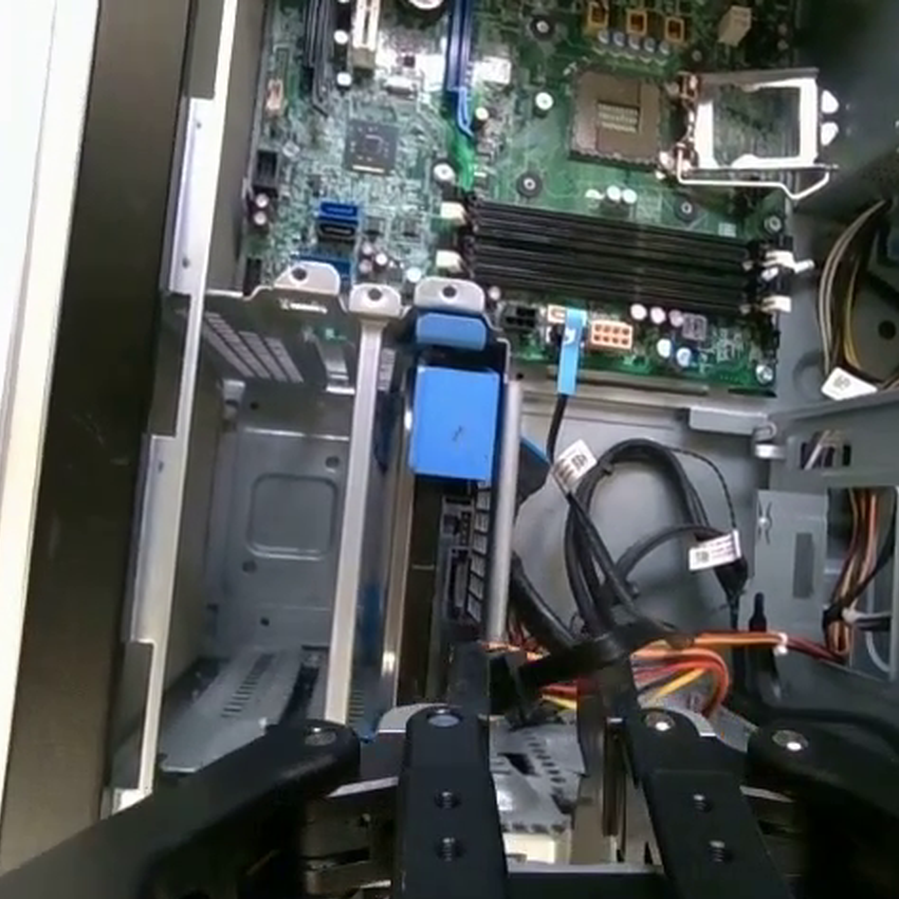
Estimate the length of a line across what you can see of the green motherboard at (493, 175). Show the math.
Real span: about 24.1 cm
Edges: (255, 158), (779, 196)
Span in pixels = sqrt((779 - 255)^2 + (196 - 158)^2) = 525 px
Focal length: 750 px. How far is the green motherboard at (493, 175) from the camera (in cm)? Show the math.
Depth = focal length * real span / span in pixels = 750 * 24.1 / 525 = 34.4 cm
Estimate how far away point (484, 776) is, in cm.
9.9
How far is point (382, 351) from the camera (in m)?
0.190
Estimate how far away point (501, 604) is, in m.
0.194
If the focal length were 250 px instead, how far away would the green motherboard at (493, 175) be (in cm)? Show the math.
Depth = focal length * real span / span in pixels = 250 * 24.1 / 525 = 11.5 cm
